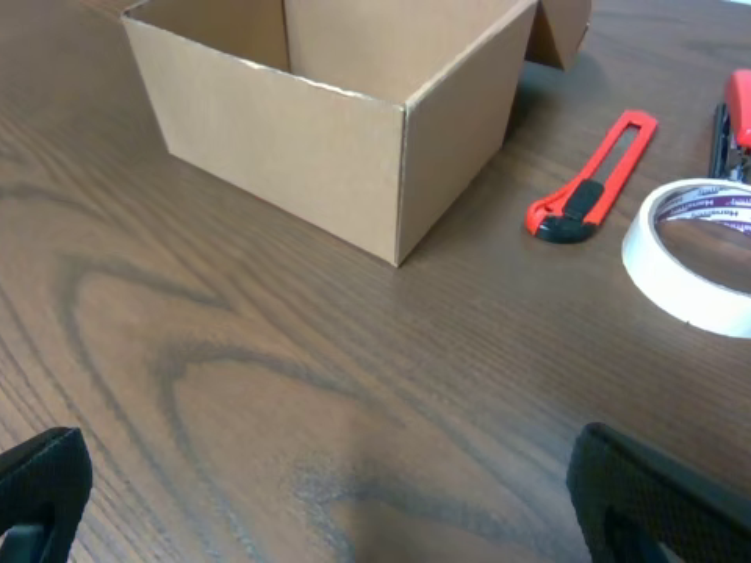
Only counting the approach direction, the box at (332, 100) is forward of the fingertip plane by 16.4 centimeters.
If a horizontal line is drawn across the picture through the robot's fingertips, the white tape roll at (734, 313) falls above it.
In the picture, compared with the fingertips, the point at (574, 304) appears higher.
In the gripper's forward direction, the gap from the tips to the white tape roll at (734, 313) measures 13.5 centimeters.
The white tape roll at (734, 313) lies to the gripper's right.
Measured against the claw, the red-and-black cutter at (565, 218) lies right.
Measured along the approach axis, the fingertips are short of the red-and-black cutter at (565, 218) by 20.2 centimeters.
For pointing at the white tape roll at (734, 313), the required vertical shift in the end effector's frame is down.
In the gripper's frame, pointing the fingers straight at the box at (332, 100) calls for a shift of 0.2 centimeters right and 5.0 centimeters up.
